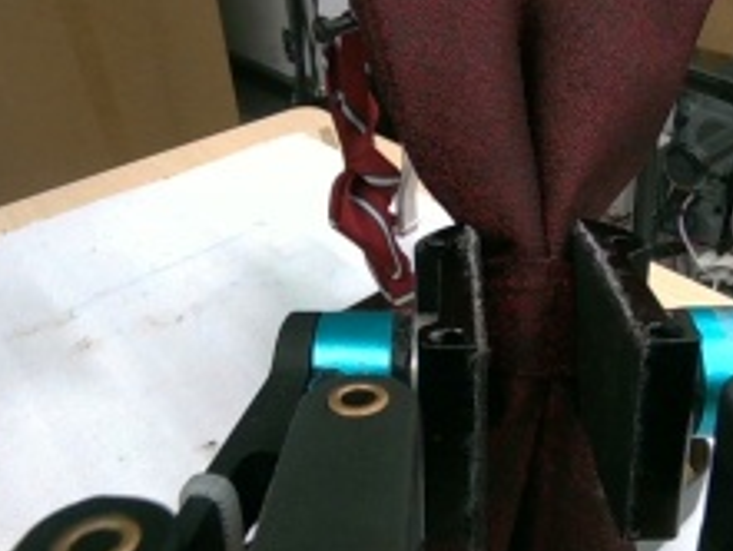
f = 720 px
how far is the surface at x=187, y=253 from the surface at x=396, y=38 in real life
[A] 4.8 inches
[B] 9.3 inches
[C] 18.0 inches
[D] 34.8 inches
[C] 18.0 inches
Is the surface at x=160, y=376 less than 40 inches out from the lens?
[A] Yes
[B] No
[A] Yes
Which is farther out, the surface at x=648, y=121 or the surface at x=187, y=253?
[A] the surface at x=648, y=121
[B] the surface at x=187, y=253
[B] the surface at x=187, y=253
